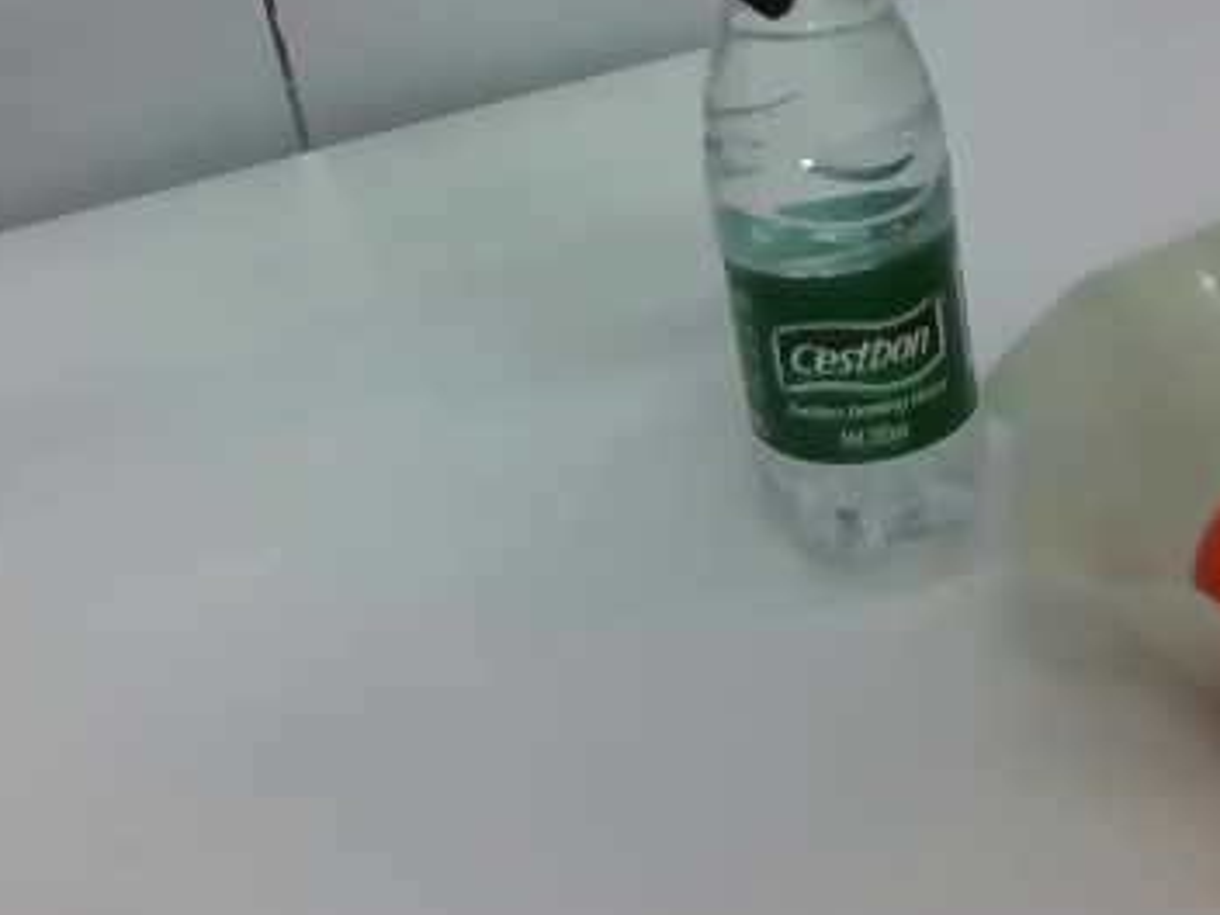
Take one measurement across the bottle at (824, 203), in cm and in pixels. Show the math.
Actual size ≈ 5.8 cm
Edges: (715, 217), (953, 187)
Size in the image = √((953 − 715)² + (217 − 187)²) = 240 px
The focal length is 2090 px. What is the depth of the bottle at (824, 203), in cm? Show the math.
Depth = focal length × actual size / size in the image = 2090 × 5.8 / 240 = 50.5 cm
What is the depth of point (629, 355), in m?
0.697
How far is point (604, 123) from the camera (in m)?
0.892
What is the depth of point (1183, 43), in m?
0.853
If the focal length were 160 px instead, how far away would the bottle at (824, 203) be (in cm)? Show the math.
Depth = focal length × actual size / size in the image = 160 × 5.8 / 240 = 3.9 cm
